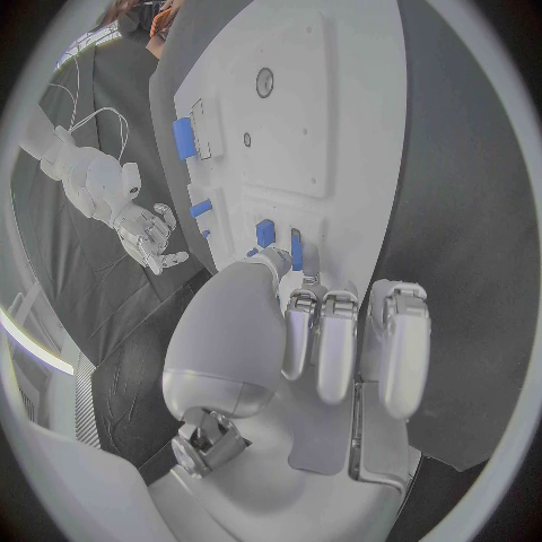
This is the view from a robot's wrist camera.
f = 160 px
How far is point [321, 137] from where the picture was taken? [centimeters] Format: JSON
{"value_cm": 9.1}
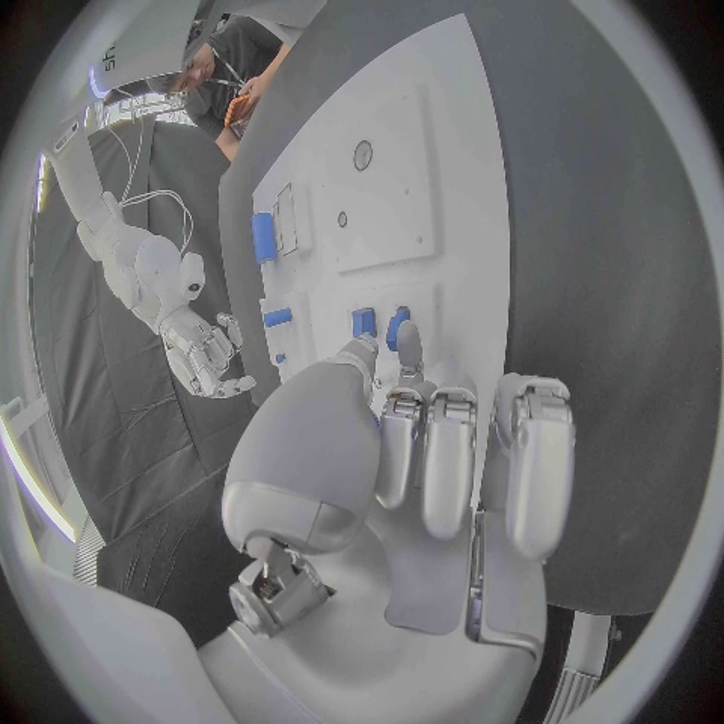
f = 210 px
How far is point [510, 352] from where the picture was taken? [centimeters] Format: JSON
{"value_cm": 12.1}
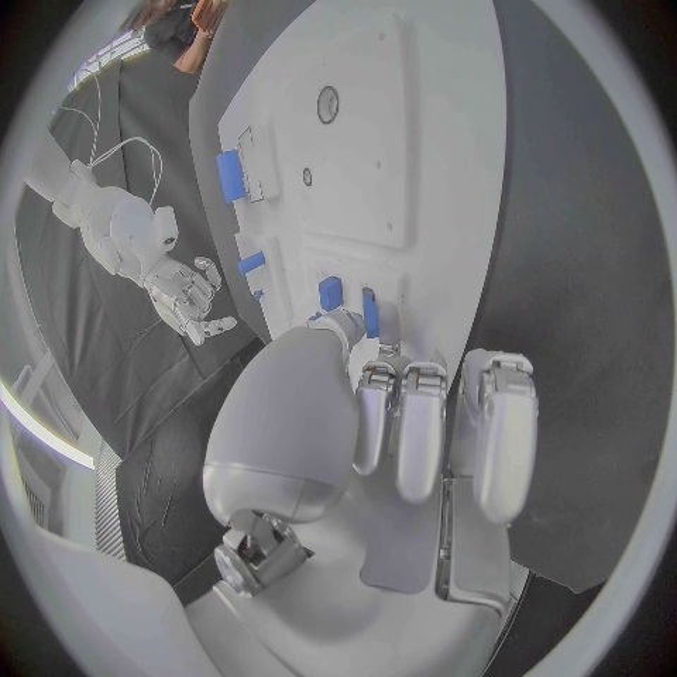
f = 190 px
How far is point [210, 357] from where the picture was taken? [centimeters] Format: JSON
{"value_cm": 107.7}
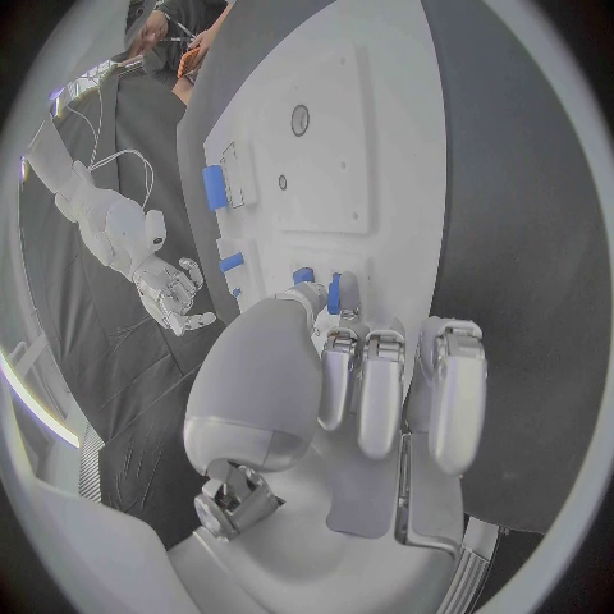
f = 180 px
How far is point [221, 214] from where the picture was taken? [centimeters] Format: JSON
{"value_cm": 29.6}
